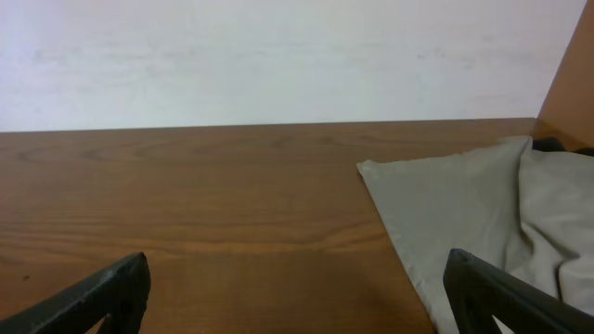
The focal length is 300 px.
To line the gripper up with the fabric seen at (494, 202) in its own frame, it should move 24.9cm to the right and 12.7cm down.
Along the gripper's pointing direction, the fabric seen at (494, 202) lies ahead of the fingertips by 25.2cm.
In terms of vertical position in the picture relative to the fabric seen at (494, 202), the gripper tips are further down.
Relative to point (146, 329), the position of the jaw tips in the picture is higher.
